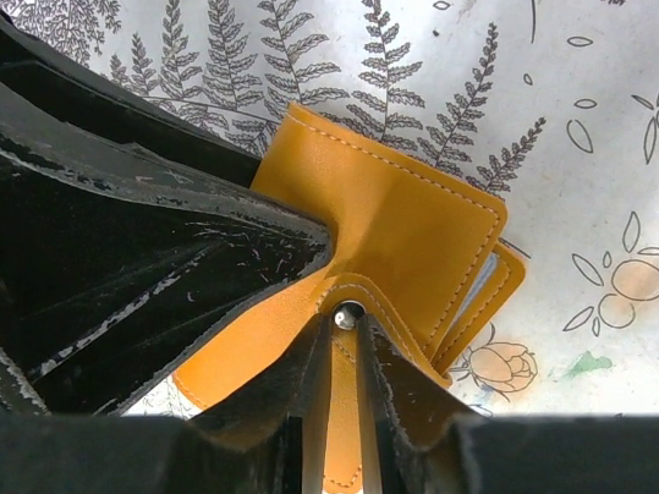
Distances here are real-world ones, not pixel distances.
* **the point at [314, 154] ↔ the point at [358, 55] distance:** 3.5 centimetres
* **sensor-to-point at [358, 55] distance:** 15.5 centimetres
* **the point at [106, 283] camera distance:** 11.3 centimetres
* **depth to the point at [396, 224]:** 14.3 centimetres
* **the point at [99, 291] depth:** 11.2 centimetres
